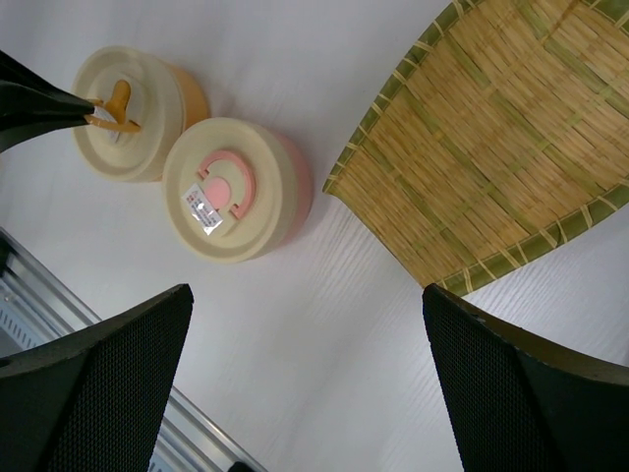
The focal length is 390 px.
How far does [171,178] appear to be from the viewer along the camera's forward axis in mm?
322

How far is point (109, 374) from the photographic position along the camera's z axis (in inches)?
3.52

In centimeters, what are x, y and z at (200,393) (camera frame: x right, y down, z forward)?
(-12.5, 17.0, 42.1)

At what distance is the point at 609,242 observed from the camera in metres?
0.265

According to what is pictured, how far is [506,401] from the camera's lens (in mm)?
87

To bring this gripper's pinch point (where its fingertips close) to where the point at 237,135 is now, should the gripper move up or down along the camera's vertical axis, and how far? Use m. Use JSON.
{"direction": "up", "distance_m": 0.099}

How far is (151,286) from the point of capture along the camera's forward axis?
42.8 cm

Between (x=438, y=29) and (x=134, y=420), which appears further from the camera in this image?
(x=438, y=29)

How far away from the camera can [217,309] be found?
1.306 ft

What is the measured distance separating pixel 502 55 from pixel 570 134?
0.071 meters

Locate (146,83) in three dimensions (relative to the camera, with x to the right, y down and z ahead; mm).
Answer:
(-141, -131, 321)

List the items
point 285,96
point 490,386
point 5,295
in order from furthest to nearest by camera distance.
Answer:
point 5,295 → point 285,96 → point 490,386

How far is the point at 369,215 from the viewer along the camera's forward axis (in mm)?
301

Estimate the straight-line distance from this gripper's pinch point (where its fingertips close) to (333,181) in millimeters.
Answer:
168

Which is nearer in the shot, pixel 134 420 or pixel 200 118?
pixel 134 420

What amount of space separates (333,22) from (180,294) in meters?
0.276

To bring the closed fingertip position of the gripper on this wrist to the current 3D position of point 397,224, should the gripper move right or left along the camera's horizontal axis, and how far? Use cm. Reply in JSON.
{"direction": "right", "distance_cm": 6.7}

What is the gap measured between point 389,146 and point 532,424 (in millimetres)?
240

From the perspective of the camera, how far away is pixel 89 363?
0.081m

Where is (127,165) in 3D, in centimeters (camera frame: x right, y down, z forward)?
(-16.5, -6.5, 33.9)

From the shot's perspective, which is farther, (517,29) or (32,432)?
(517,29)

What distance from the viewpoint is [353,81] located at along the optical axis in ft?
1.040

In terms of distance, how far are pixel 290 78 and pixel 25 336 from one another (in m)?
0.497

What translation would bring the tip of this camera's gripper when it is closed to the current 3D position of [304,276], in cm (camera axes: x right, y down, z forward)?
(-0.6, 1.4, 20.7)

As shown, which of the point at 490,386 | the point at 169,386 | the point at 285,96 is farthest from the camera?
the point at 285,96

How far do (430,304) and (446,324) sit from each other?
17 mm

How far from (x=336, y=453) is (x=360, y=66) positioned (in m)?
0.352
